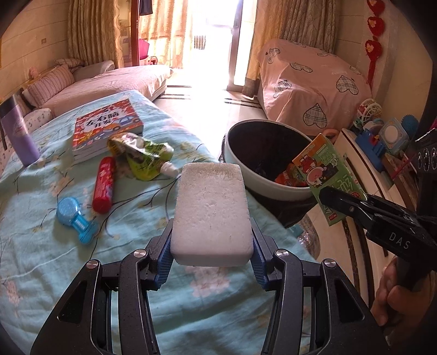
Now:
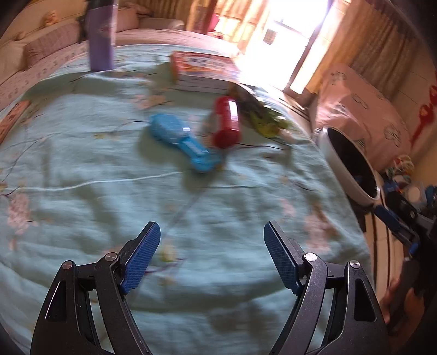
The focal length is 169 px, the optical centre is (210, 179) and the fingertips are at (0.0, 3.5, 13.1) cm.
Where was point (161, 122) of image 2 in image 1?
[61, 209]
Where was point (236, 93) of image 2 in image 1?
[115, 147]
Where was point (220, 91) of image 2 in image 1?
[106, 149]
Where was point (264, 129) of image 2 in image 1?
[145, 172]
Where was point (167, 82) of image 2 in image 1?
[71, 159]
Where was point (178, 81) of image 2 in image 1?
[74, 157]
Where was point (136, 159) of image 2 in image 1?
[54, 243]
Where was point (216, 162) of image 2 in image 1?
[94, 231]
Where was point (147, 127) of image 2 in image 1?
[58, 213]
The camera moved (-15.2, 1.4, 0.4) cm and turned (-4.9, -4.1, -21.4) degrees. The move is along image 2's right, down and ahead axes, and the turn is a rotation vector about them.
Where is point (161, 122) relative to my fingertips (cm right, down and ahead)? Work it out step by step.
Match in image 1: (61, 209)
Lens distortion: too large to triangulate
Estimated depth ≈ 18.4 cm
Right of the camera ≈ -5.7 cm
Down from the camera ≈ -6.6 cm
From the fingertips = (right, down, depth) - fingertips = (-5.7, -6.6, 18.4) - (0.0, 3.5, 13.1) = (-5.7, -10.1, 5.3) cm
Between the fingers? no
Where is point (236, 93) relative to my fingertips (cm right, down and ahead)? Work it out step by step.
Match in image 1: (115, 147)
Lens distortion: too large to triangulate
Estimated depth ≈ 24.7 cm
Right of the camera ≈ 4.2 cm
Down from the camera ≈ -13.9 cm
From the fingertips = (right, down, depth) - fingertips = (4.2, -13.9, 24.7) - (0.0, 3.5, 13.1) = (4.2, -17.4, 11.6) cm
Between the fingers? no
